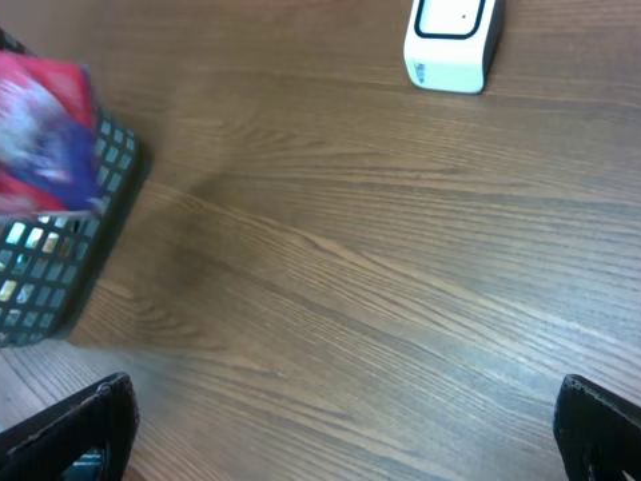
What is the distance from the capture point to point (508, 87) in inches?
18.38

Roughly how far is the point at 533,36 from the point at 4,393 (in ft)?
2.961

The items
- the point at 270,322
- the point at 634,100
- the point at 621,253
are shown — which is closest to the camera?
the point at 621,253

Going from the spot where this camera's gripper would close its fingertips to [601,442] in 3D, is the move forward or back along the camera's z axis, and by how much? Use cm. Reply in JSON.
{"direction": "back", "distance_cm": 1.9}

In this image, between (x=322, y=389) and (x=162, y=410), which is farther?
(x=162, y=410)

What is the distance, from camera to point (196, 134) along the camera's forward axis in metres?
0.679

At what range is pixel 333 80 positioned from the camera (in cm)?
58.5

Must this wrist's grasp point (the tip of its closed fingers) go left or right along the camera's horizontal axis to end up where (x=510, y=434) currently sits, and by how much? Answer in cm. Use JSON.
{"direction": "right", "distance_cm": 16.2}

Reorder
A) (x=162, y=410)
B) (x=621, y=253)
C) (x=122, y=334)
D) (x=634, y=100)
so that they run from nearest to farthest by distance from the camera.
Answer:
1. (x=621, y=253)
2. (x=634, y=100)
3. (x=162, y=410)
4. (x=122, y=334)

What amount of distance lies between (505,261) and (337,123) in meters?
0.275

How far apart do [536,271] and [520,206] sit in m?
0.068

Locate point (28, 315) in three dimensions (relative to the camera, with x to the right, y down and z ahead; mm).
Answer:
(-392, 102, 601)

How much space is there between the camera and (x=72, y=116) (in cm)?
37.7

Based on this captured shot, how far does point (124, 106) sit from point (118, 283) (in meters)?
0.337

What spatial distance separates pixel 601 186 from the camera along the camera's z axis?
0.394 metres

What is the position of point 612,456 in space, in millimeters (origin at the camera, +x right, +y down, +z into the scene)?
(52, 38, 74)

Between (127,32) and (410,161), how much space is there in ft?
2.257

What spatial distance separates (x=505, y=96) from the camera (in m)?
0.465

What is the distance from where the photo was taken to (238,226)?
0.584 metres

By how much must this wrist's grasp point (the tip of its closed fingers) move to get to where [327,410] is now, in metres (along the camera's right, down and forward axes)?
(0.003, 0.144, 0.358)

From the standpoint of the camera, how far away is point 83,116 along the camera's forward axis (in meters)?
0.385

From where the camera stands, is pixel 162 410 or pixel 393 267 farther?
pixel 162 410

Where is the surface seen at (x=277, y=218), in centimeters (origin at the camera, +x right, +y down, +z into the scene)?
(-5.4, -2.8, 55.9)

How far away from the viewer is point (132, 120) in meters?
0.768

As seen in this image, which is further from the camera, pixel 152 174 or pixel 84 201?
pixel 152 174

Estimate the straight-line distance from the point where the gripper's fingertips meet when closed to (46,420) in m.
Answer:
0.055

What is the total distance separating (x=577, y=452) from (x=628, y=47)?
48.9 cm
